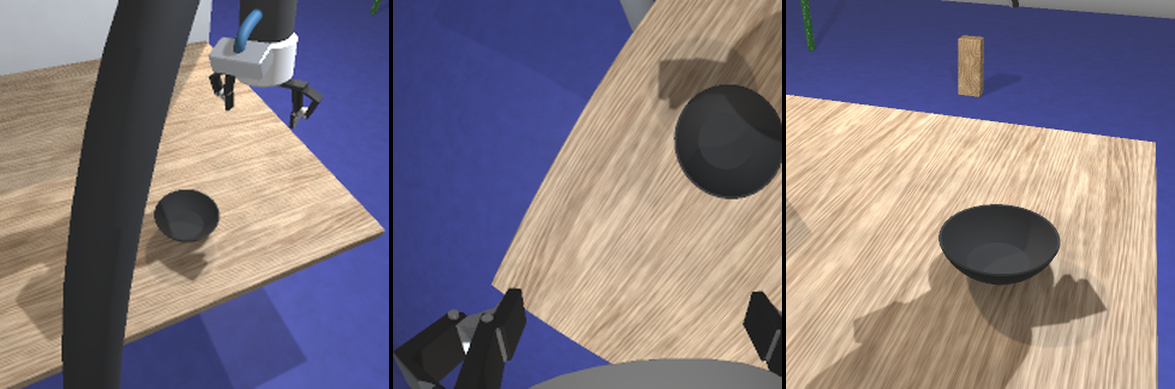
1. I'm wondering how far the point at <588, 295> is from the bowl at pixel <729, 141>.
29.8 cm
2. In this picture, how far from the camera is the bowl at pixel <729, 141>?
34.3 cm
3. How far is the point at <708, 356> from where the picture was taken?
41.3 cm
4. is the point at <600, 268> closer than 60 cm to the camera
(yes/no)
yes
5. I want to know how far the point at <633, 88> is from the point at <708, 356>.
42.1 cm
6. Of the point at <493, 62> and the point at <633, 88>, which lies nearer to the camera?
the point at <633, 88>
